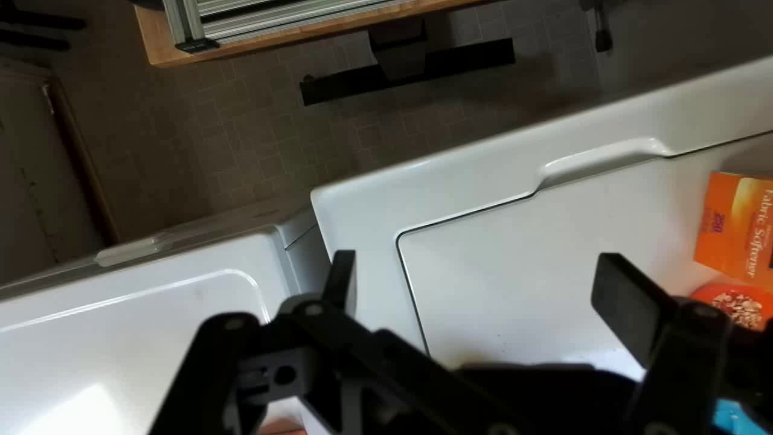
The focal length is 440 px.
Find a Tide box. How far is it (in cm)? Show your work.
Pixel: (734, 249)
Endpoints: (733, 277), (748, 177)
Span in the image = √((748 - 733)² + (277 - 177)²) = 101 px
True span ≈ 10.3 cm
Depth = focal length × true span / span in the image = 440 × 10.3 / 101 = 44.9 cm
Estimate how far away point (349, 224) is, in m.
0.553
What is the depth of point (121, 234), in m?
1.584
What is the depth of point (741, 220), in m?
0.454
